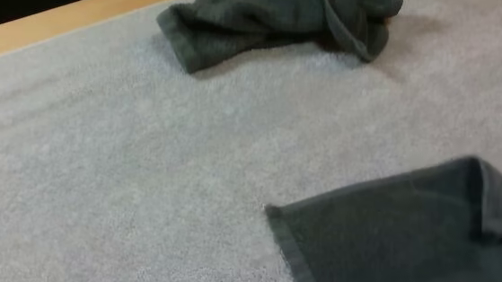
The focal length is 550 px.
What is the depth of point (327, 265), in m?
0.421
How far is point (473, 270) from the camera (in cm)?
41.8
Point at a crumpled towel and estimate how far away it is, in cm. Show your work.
Pixel: (281, 20)
Endpoints: (161, 31), (392, 16)
Span in the image = sqrt((392 - 161)**2 + (31 - 16)**2) = 231 px
Actual span ~ 26.1 cm
Distance = focal length * actual span / span in the image = 550 * 26.1 / 231 = 62.1 cm
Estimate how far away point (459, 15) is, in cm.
65.3
